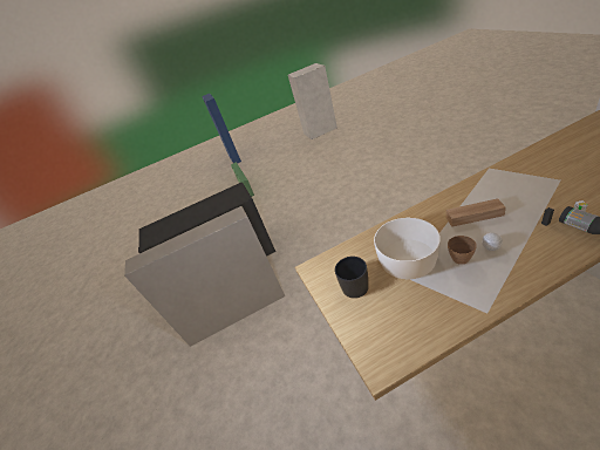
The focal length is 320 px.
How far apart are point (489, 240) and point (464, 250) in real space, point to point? 8cm.
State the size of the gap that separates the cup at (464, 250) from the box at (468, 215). 11cm.
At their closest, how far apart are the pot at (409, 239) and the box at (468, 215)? 11cm.
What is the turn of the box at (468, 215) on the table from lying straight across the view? 2 degrees.
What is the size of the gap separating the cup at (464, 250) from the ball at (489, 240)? 4cm.
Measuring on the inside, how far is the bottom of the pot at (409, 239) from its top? 9cm.
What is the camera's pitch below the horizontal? 38 degrees.
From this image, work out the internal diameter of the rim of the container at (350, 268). 9cm.
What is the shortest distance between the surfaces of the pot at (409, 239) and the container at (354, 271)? 6cm.
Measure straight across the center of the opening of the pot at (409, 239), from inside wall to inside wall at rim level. 19cm.
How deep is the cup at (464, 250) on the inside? 6cm.
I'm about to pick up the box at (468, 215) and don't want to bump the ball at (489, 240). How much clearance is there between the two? 10cm.
